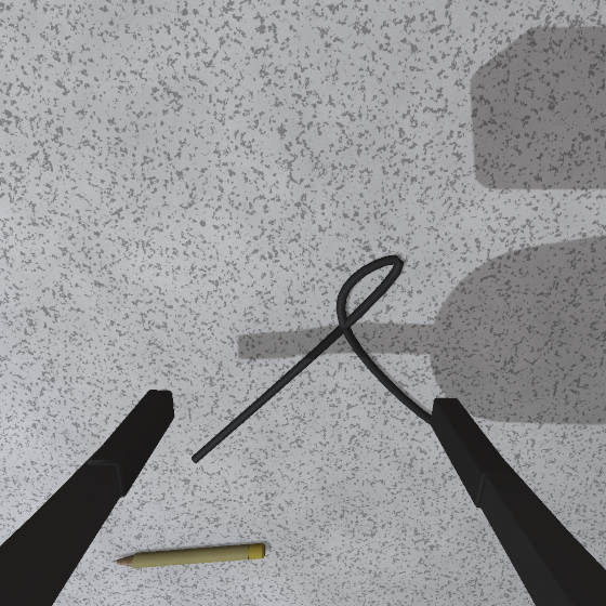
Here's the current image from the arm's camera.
1. Which is farther away in this picture, the point at (493, 39) or the pen at pixel (194, 555)?
pen at pixel (194, 555)
2. Which is further off, the point at (422, 505) or the point at (278, 167)?
point at (422, 505)
3. What is the depth value of the point at (420, 407) (inches)? Just the number.
6.5
4. For the log: distance between the point at (391, 525) and the point at (493, 39) (inches)? Just the number.
9.3
5. Tell me: the point at (279, 56) or the point at (391, 525), which is nearer the camera?
point at (279, 56)
6. So how far away from us is the point at (598, 405) in this picture (inches)? Just the number.
6.5
7. Could you work out the distance between the point at (279, 56) and the pen at pixel (194, 555) (inches)? Just the number.
10.0
